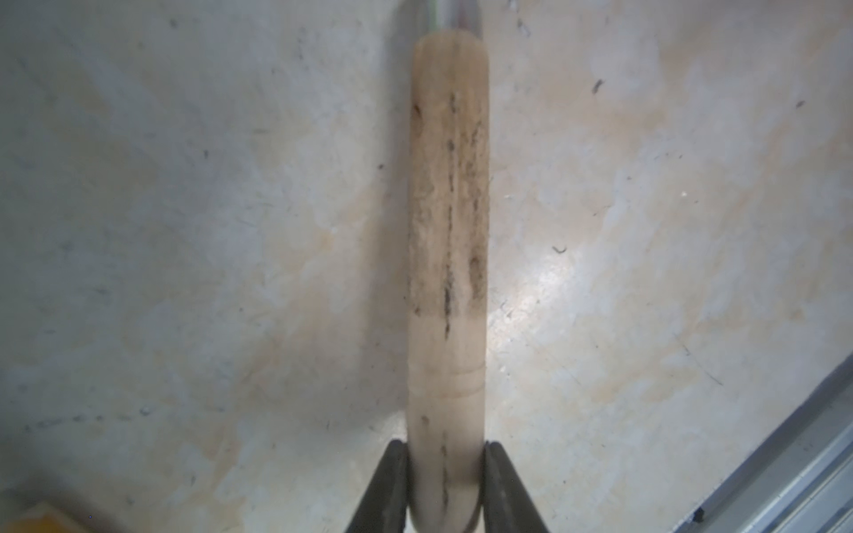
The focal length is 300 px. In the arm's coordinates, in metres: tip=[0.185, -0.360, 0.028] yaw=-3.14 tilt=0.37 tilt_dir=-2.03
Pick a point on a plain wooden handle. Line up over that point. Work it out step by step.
Plain wooden handle: at (448, 182)
Spot straight below the gripper: (436, 450)
Error right in the image ≈ 0.002 m
Error up in the image ≈ 0.076 m
Image right, in the arm's axes = (cos(yaw), sin(yaw)) = (cos(-3.14), sin(-3.14)) = (-1.000, -0.002)
Image up, in the arm's axes = (-sin(yaw), cos(yaw)) = (0.002, -1.000)
Move = error right · image right + error up · image up = 0.002 · (-1.000, -0.002) + 0.076 · (0.002, -1.000) = (-0.002, -0.076) m
Target = tip + move = (0.185, -0.360) + (-0.002, -0.076) = (0.183, -0.436) m
Length of the move = √((-0.002)² + (-0.076)²) = 0.076 m
Lined up before moving (within 0.02 m)? 0.076 ≥ 0.02, so no
